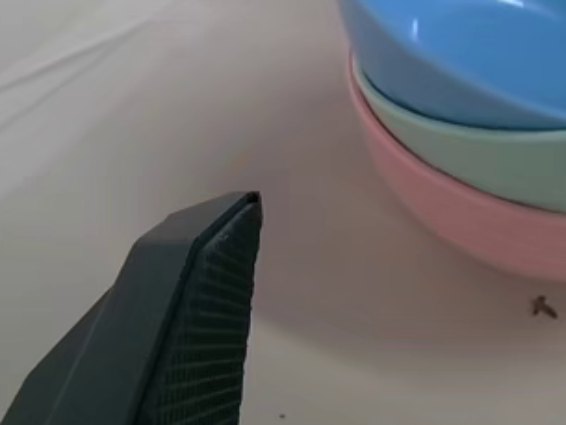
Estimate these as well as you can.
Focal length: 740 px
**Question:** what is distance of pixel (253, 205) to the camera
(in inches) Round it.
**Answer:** It's roughly 4 inches from the lens.

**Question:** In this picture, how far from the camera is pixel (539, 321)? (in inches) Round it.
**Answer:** I'd estimate 8 inches.

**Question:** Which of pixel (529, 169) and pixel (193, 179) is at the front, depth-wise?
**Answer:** Pixel (529, 169) is nearer.

